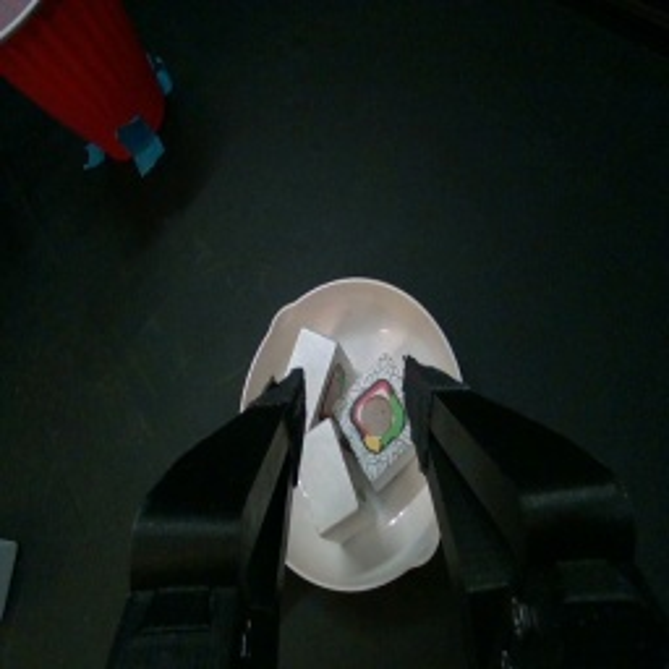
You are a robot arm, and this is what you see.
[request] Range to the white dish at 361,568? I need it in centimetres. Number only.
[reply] 19.8
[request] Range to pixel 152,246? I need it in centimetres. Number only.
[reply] 30.4
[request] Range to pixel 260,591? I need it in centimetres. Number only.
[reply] 10.2
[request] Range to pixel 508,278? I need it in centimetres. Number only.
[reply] 23.1
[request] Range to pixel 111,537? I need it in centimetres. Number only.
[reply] 24.1
